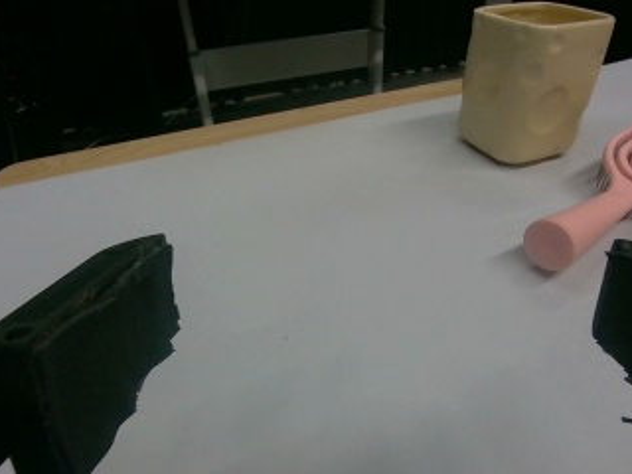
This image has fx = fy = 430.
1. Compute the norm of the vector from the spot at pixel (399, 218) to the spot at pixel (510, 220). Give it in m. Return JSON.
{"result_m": 0.078}
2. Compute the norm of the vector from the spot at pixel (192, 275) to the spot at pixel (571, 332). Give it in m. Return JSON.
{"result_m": 0.213}
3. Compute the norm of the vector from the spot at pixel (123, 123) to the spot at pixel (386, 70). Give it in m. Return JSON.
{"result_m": 1.387}
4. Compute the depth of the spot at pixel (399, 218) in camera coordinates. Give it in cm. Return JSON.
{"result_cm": 29.9}
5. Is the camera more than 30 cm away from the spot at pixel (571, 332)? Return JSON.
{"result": false}
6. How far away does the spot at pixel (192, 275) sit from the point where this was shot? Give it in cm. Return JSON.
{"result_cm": 26.2}
